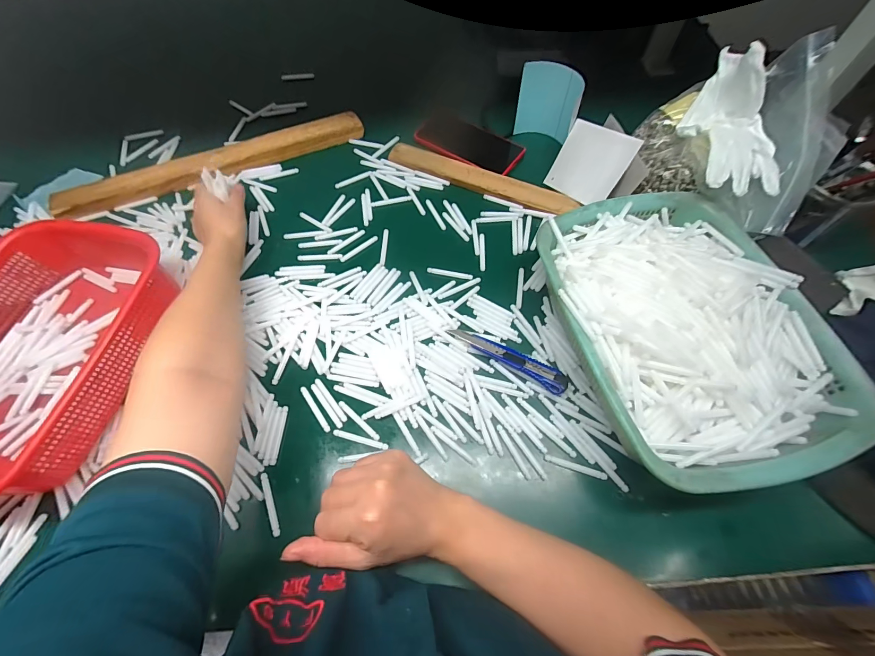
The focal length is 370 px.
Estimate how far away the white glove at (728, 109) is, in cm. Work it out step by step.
Edge pixels: (723, 48), (740, 197)
Actual size parallel to the image plane ≈ 16.4 cm
Size in the image = sqrt((740 - 723)^2 + (197 - 48)^2) = 150 px
Distance = focal length * actual size / size in the image = 370 * 16.4 / 150 = 40.5 cm
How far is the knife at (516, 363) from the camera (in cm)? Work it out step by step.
Edge pixels: (457, 329), (565, 390)
Actual size parallel to the image plane ≈ 13.8 cm
Size in the image = sqrt((565 - 457)^2 + (390 - 329)^2) = 124 px
Distance = focal length * actual size / size in the image = 370 * 13.8 / 124 = 41.2 cm
